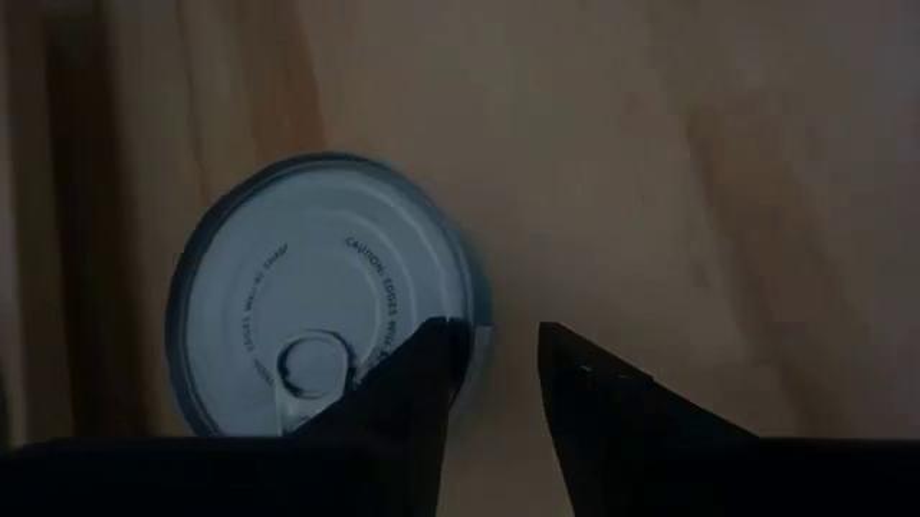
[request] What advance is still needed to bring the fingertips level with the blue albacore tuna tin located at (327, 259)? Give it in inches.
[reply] 0.4
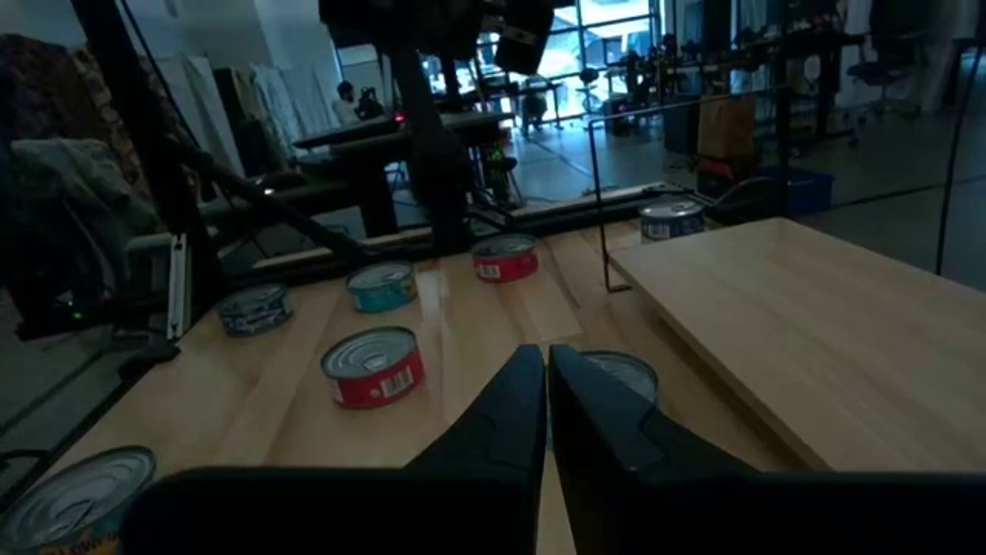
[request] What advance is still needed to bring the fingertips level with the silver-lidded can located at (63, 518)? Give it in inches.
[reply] 5.5
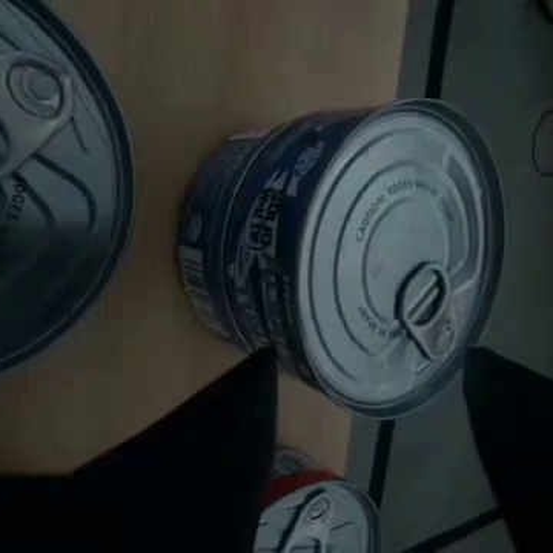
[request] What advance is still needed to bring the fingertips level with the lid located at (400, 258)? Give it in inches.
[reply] 1.3
